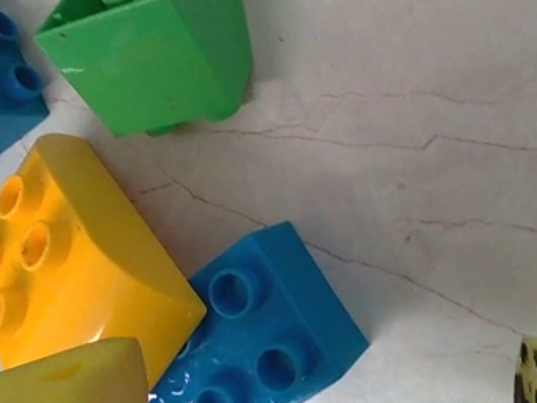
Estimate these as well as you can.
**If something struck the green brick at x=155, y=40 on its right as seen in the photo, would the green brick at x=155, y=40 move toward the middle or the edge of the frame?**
The edge.

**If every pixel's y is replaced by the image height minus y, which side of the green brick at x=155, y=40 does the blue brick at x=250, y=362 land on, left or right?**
Right.

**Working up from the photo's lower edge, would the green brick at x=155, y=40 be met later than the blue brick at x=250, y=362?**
Yes.

